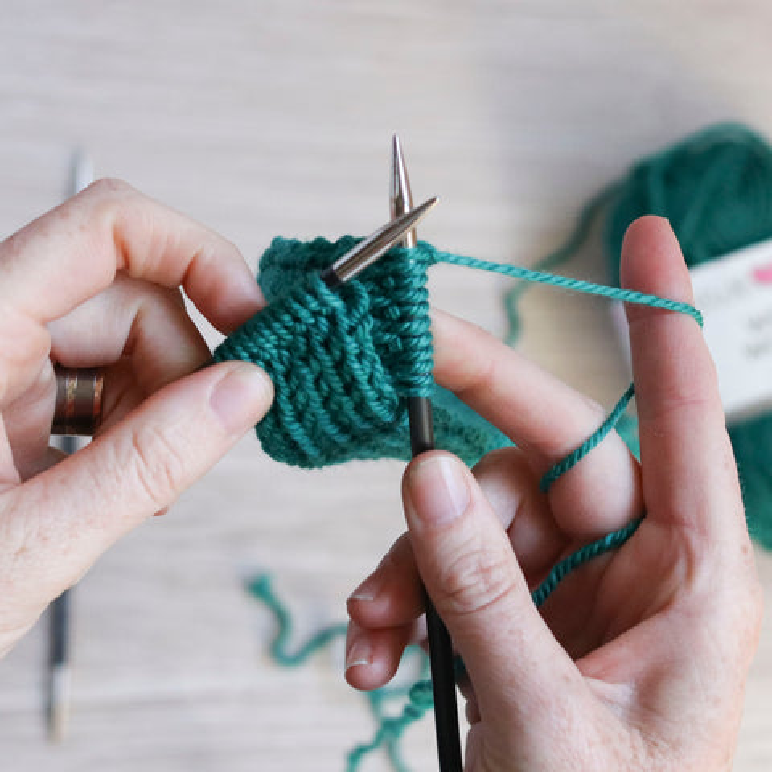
Need the closer of the spot at pixel column 237, row 37 and the spot at pixel column 131, row 285 to the camera.
The spot at pixel column 131, row 285
Please determine how far apart the blurred needle in background at column 61, row 603 and the brown ring on finger at column 78, row 401 are.
6.8 cm
what's the real distance the spot at pixel column 237, row 37 to the spot at pixel column 147, row 473
18.1 cm
